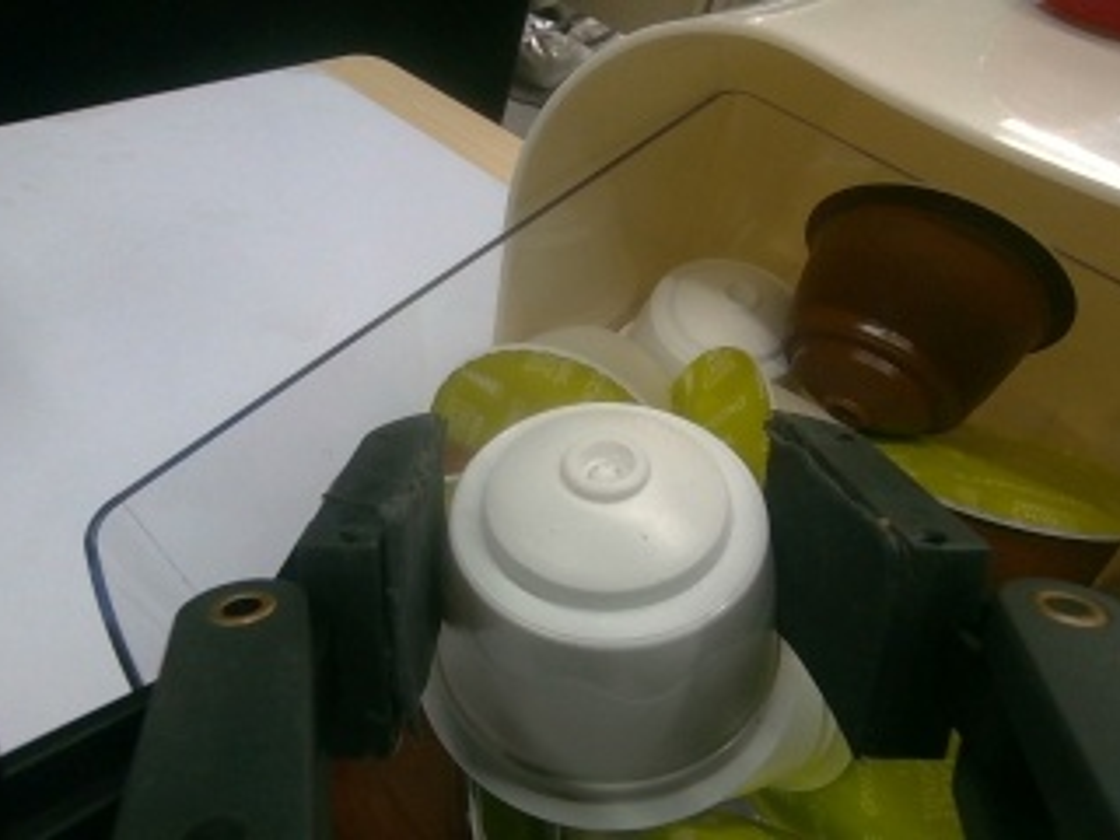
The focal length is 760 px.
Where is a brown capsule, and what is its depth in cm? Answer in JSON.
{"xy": [915, 306], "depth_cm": 13.5}
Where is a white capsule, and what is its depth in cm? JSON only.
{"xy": [603, 561], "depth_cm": 8.2}
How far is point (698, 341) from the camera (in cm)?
16.1
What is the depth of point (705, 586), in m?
0.082
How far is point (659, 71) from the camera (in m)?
0.123
